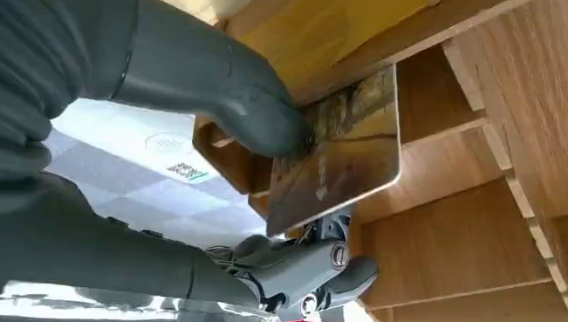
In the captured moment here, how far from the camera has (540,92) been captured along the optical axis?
0.135m

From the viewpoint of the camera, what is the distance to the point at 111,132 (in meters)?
0.221

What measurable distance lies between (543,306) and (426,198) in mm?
75

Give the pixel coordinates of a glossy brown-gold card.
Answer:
(343,154)

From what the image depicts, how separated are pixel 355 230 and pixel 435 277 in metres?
0.057

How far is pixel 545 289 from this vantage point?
0.565ft

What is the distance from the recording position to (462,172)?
180 millimetres

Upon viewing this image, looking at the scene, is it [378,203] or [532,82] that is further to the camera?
[378,203]

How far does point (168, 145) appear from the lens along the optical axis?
23.2 cm

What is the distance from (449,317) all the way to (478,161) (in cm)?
9.0

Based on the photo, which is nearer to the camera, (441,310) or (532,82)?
(532,82)

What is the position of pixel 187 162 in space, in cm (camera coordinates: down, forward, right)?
(0.1, 25.2, -6.3)

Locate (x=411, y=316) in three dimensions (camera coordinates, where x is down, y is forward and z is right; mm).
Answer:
(92, 215, 75)

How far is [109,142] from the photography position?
0.231 m

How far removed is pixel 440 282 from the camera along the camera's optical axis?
7.16 inches

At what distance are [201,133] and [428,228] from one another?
13.1 centimetres

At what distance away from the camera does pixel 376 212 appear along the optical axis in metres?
0.221
